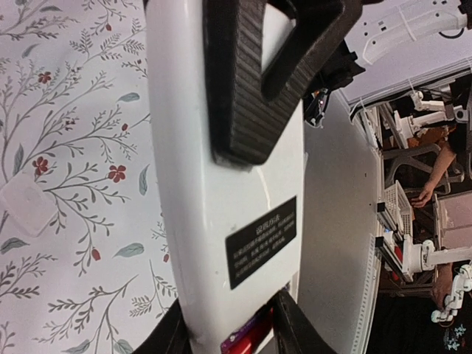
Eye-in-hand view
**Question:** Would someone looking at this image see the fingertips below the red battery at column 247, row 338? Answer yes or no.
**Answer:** No

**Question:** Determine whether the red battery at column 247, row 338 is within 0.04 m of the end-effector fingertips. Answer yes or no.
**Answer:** Yes

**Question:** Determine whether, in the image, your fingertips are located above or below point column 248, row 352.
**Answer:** Above

